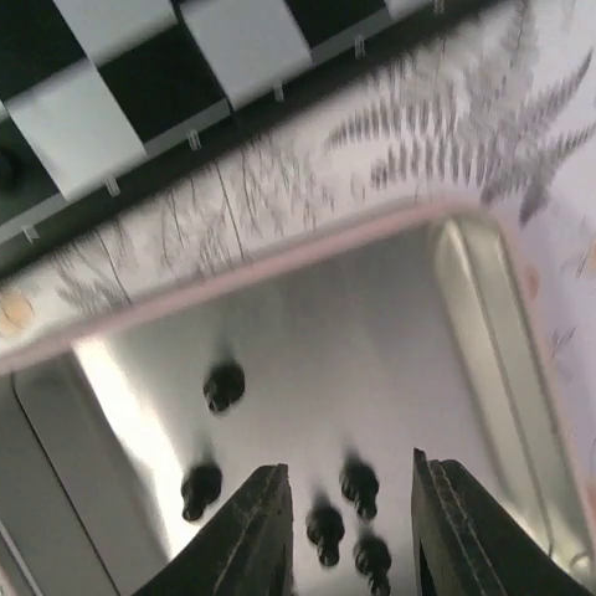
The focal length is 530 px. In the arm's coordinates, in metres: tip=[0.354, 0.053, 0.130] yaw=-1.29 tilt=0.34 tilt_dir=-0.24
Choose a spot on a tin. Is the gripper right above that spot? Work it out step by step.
Tin: at (294, 311)
Going straight down, the gripper lands at: (313, 345)
Gap right in the image ≈ -0.008 m
Gap up in the image ≈ 0.014 m
Image right, in the arm's axes = (cos(yaw), sin(yaw)) = (cos(-1.29), sin(-1.29)) = (0.277, -0.961)
Image up, in the arm's axes = (-sin(yaw), cos(yaw)) = (0.961, 0.277)
Move = gap right × image right + gap up × image up = -0.008 × (0.277, -0.961) + 0.014 × (0.961, 0.277) = (0.011, 0.012) m
New position = tip + move = (0.354, 0.053) + (0.011, 0.012) = (0.365, 0.065) m
Length of the move = √(0.011² + 0.012²) = 0.016 m
Lined up (within 0.02 m)? 0.016 < 0.02, so yes
